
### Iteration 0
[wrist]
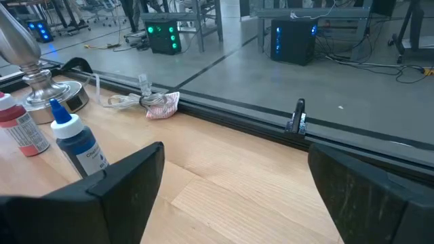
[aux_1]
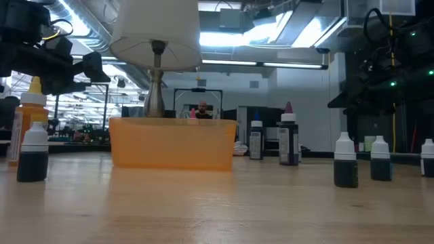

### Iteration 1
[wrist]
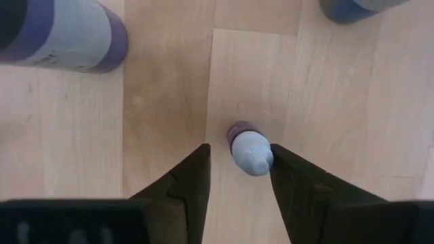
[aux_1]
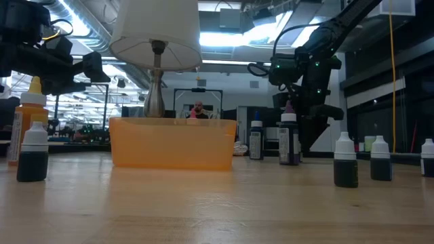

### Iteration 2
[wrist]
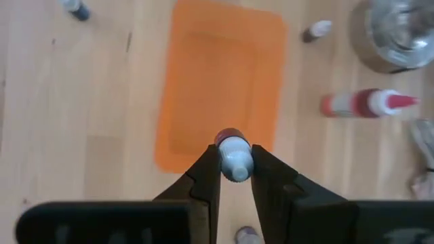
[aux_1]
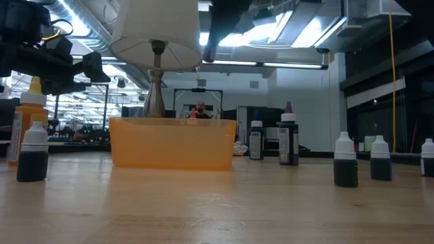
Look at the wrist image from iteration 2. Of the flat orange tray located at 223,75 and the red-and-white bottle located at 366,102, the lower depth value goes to the red-and-white bottle.
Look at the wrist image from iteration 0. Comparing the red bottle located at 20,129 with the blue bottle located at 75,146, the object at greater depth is the red bottle.
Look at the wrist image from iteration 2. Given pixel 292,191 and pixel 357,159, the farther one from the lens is pixel 357,159.
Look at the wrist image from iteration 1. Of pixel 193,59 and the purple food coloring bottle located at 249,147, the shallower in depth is the purple food coloring bottle located at 249,147.
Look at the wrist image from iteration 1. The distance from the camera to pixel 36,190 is 0.13 meters.
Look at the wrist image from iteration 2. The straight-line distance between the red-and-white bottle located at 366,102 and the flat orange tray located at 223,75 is 0.17 meters.
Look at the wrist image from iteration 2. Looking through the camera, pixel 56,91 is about 0.27 meters away.
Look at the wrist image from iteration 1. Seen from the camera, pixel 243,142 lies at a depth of 0.10 meters.
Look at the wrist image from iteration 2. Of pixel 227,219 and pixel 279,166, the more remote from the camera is pixel 227,219.
